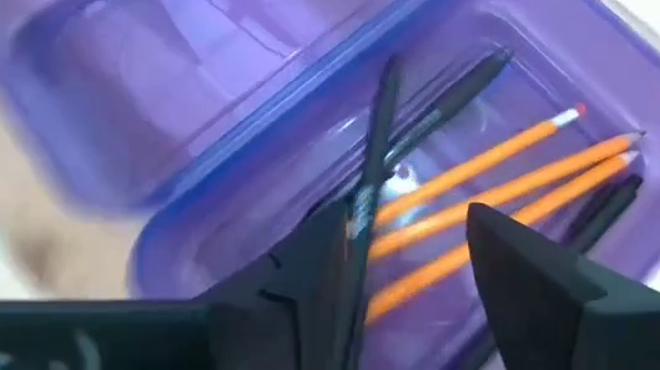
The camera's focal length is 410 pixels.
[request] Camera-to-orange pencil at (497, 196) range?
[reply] Depth: 7.2 inches.
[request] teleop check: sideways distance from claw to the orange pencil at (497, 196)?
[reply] I'd say 1.8 inches right.
